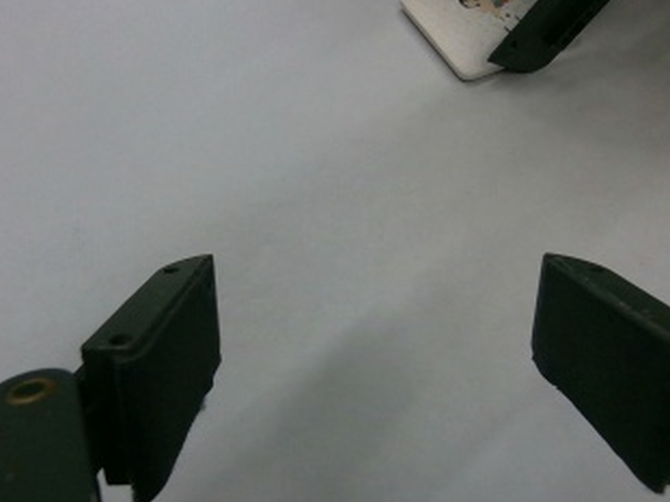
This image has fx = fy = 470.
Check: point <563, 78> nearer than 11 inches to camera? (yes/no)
Yes.
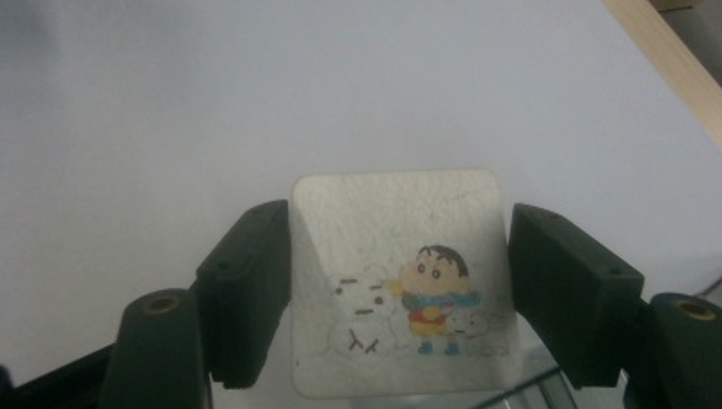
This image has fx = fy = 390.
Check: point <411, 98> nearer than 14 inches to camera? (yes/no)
Yes.
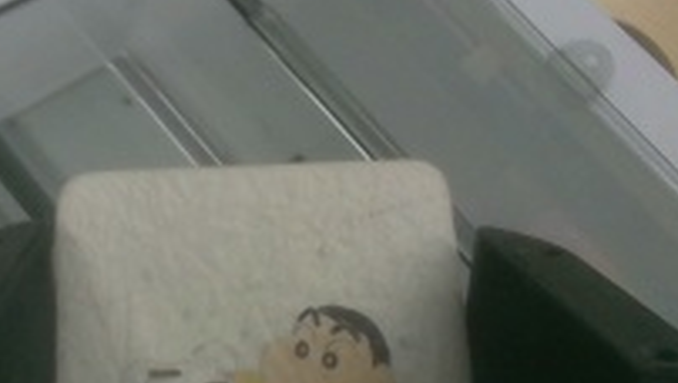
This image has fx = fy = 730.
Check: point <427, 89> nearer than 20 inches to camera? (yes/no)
Yes.
